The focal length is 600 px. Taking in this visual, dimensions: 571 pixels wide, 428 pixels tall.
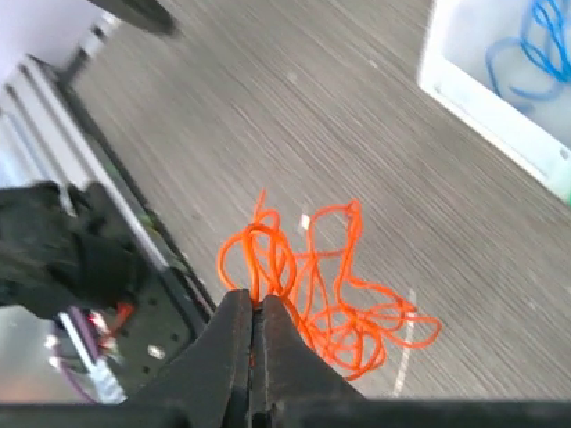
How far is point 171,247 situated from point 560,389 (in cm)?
31.8

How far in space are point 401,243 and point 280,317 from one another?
0.298 metres

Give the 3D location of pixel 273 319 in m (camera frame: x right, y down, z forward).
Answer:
(-0.002, 0.021, 0.119)

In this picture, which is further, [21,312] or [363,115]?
[21,312]

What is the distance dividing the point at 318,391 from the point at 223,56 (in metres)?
0.476

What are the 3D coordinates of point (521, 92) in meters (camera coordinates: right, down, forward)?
(0.147, -0.076, 0.381)

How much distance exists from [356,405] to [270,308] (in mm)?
95

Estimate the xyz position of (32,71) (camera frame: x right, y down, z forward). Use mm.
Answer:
(-286, -161, 670)

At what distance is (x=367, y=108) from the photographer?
44.4 centimetres

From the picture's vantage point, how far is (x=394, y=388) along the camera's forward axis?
390 millimetres

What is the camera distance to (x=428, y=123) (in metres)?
0.416

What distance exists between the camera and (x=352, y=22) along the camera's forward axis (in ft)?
1.527

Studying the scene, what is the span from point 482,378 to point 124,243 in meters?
0.318

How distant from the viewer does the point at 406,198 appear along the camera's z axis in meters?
0.413

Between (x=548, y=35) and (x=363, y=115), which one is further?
(x=363, y=115)

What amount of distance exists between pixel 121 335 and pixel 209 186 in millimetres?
151

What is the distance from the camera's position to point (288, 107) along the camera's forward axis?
0.479 metres

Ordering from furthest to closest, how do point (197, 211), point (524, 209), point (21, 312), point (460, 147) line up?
point (21, 312)
point (197, 211)
point (460, 147)
point (524, 209)

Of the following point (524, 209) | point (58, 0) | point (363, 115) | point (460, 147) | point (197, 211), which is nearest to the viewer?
point (524, 209)

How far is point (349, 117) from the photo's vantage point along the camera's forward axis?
0.449 metres

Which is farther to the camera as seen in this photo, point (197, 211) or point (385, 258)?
point (197, 211)

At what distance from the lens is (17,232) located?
0.419 meters

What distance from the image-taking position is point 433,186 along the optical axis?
40.5 cm
